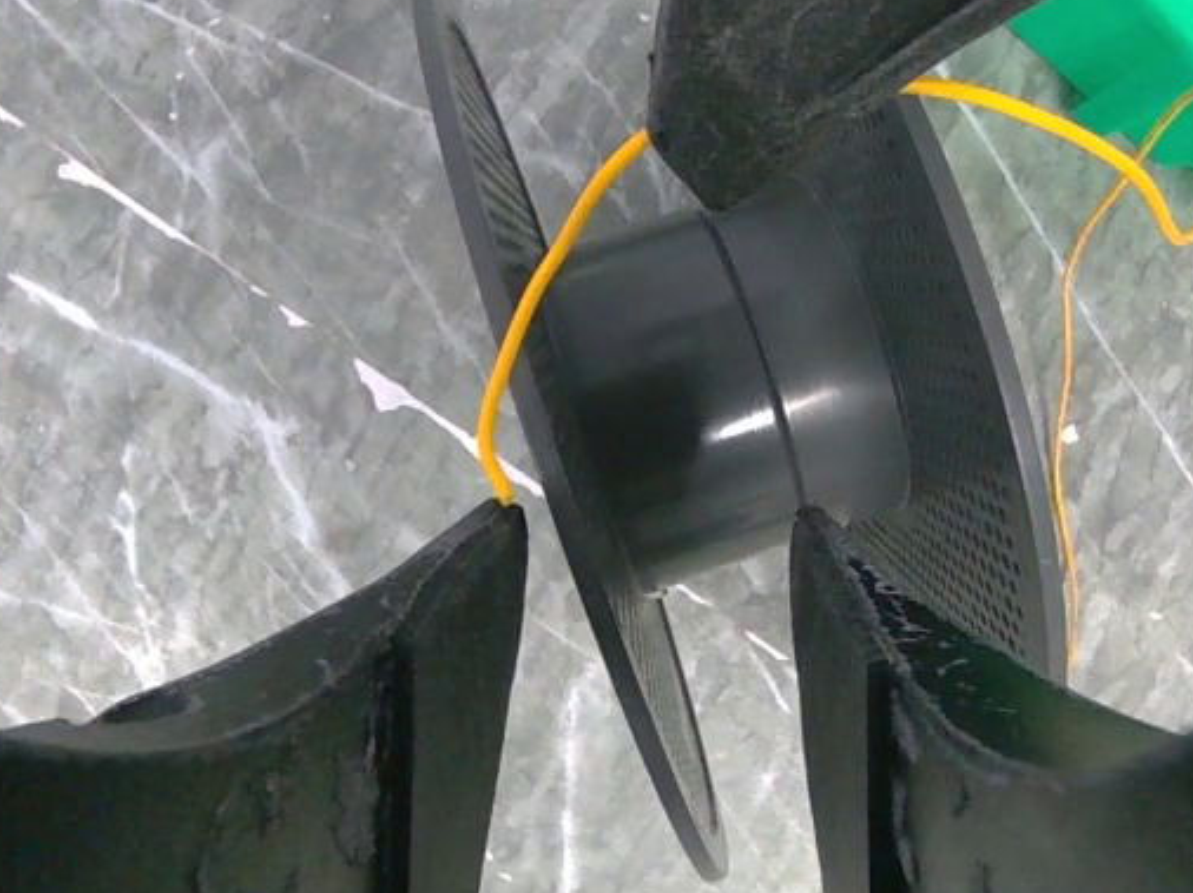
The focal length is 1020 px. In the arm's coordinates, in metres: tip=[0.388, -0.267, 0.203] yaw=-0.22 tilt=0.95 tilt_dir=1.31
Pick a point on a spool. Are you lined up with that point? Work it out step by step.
Spool: at (765, 373)
Spot straight below the gripper: (654, 506)
Error right in the image ≈ 0.021 m
Error up in the image ≈ 0.025 m
Image right, in the arm's axes = (cos(yaw), sin(yaw)) = (cos(-0.22), sin(-0.22)) = (0.976, -0.218)
Image up, in the arm's axes = (-sin(yaw), cos(yaw)) = (0.218, 0.976)
Move = error right * image right + error up * image up = 0.021 * (0.976, -0.218) + 0.025 * (0.218, 0.976) = (0.026, 0.020) m
Target = tip + move = (0.388, -0.267) + (0.026, 0.020) = (0.414, -0.247) m
Distance to move = sqrt(0.026^2 + 0.020^2) = 0.033 m
Lined up (within 0.02 m)? 0.033 >= 0.02, so no
